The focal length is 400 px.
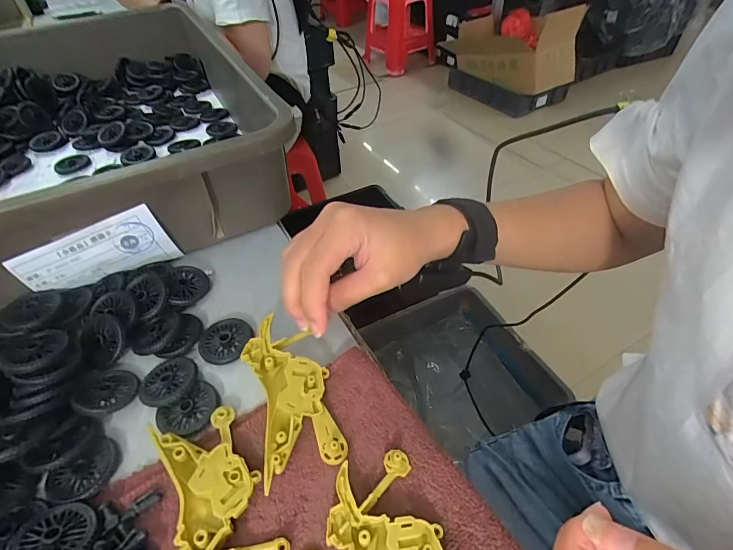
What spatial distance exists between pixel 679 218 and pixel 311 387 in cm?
23.9

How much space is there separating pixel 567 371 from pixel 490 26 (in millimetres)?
2193

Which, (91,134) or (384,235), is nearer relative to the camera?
(384,235)

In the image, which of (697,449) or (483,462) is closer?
(697,449)

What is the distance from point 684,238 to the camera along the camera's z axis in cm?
22.7

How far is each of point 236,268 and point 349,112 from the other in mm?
908

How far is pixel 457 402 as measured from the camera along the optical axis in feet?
2.887

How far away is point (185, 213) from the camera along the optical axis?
32.6 cm

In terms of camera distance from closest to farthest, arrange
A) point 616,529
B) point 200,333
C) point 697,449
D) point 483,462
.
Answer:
point 616,529, point 697,449, point 200,333, point 483,462

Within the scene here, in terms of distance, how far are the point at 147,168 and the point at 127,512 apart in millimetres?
217

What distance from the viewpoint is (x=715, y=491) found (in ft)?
0.708

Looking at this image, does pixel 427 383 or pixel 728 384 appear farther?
pixel 427 383

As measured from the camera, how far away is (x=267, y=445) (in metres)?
0.227

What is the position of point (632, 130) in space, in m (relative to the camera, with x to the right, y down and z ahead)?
(0.197, -0.107, 0.299)

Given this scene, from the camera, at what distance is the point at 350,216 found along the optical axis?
250 millimetres

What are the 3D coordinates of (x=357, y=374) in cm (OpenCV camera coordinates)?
(-0.6, 6.5, 26.3)

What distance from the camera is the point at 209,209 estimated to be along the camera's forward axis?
0.332 meters

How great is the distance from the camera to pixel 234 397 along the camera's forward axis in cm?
26.5

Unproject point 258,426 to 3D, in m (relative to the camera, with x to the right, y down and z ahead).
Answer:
(-0.067, 0.094, 0.247)

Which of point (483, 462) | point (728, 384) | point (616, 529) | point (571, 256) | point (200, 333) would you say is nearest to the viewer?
point (616, 529)

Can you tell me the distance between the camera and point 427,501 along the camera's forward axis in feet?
0.704

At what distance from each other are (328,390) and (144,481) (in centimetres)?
11.6

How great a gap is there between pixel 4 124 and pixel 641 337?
4.618 feet
